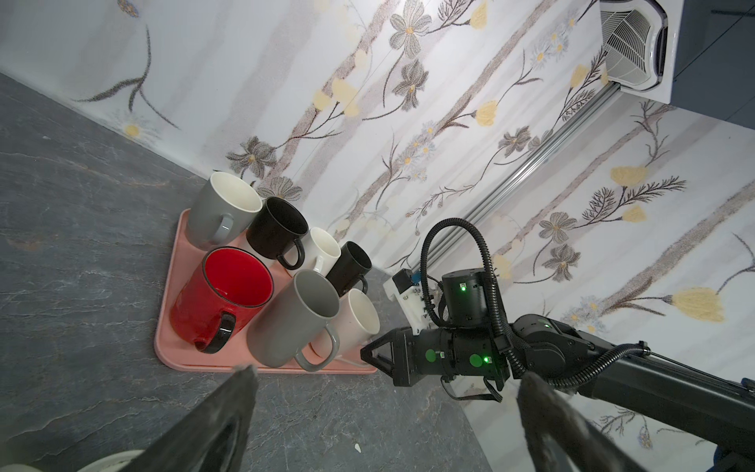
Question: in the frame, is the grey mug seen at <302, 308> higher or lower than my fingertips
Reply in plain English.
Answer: In the frame, the grey mug seen at <302, 308> appears higher than the fingertips.

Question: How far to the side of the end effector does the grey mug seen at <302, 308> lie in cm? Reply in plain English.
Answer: About 10 centimeters to the left, I think.

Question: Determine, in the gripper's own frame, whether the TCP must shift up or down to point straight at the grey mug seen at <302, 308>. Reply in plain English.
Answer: Shift down.

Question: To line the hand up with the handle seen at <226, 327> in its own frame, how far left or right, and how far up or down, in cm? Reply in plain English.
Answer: Shift 17 centimeters to the left and 12 centimeters down.

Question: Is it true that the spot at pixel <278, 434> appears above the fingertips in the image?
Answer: No.

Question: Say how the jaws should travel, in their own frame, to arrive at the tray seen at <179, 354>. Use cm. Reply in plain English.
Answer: Measured from the fingertips in the gripper frame, the tray seen at <179, 354> lies 23 centimeters to the left, 16 centimeters down and 15 centimeters forward.

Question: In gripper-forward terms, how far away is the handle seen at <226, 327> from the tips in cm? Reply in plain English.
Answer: About 15 centimeters along the axis.

